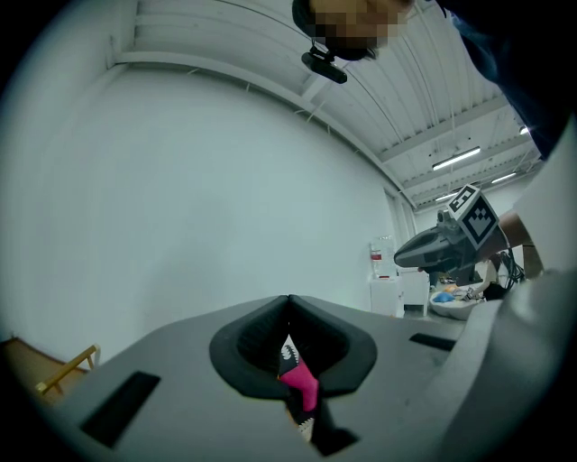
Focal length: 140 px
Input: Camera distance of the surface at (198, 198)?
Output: Around 66.0 cm.
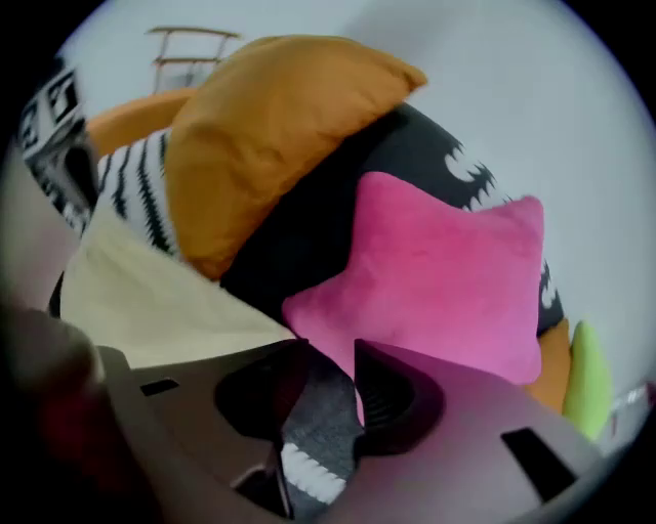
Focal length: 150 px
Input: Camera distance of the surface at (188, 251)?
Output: Around 17.3 cm.
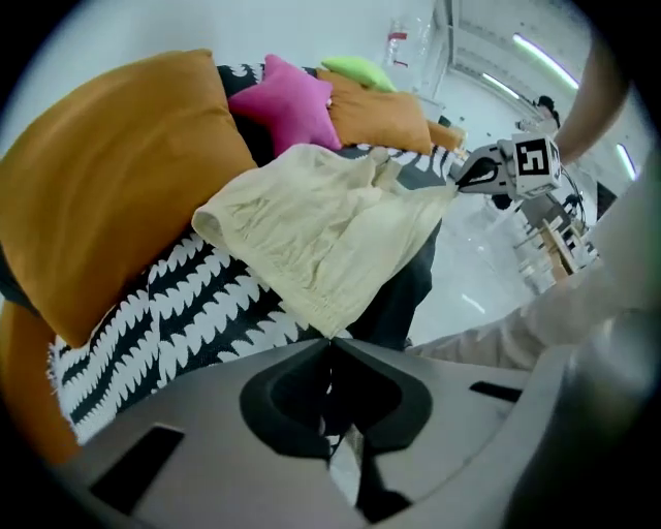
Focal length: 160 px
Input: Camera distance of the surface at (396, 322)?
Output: Around 19.5 cm.
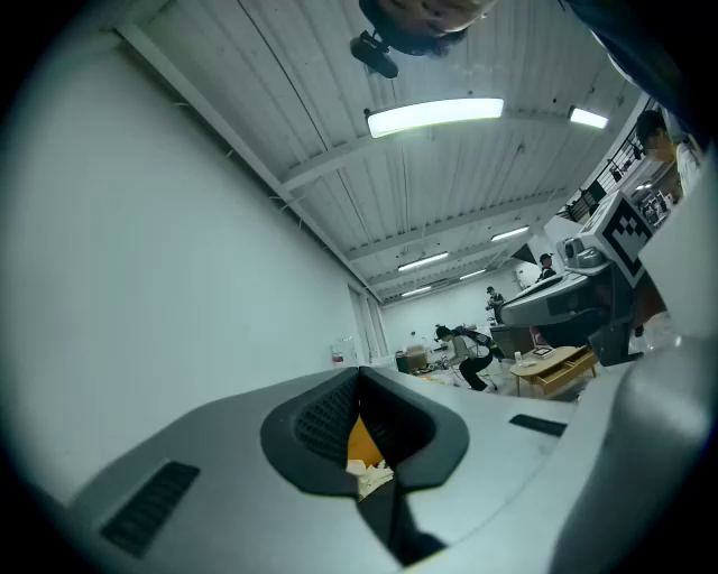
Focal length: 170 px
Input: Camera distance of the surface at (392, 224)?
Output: Around 310.9 cm.
